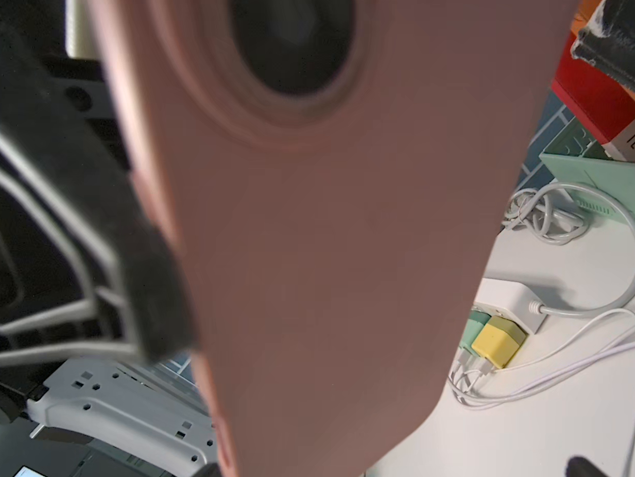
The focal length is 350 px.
### Depth reading at point x=588, y=204? Answer in centimeters. Round it. Leave out the unit.
33

### What's the depth of point x=453, y=451 in this frame? Answer in centimeters. Round it. Leave out the unit.
31

### Tell me how far into the scene point x=529, y=407 sits, measured from the camera. Answer in centimeters. Round it. Leave out the unit.
27

### Now find how far point x=529, y=407 is from point x=588, y=204. Answer in centimeters. Round it. Leave out the unit.
22

### how about point x=578, y=450, is it farther than 10 centimetres from the camera
yes

### For this image, determine the depth of point x=165, y=434. Answer in centimeters. Round it. Leave out the unit.
36

### So how far is point x=471, y=470 from point x=578, y=450? Answer in centimeters. Round it. Leave out the unit.
10

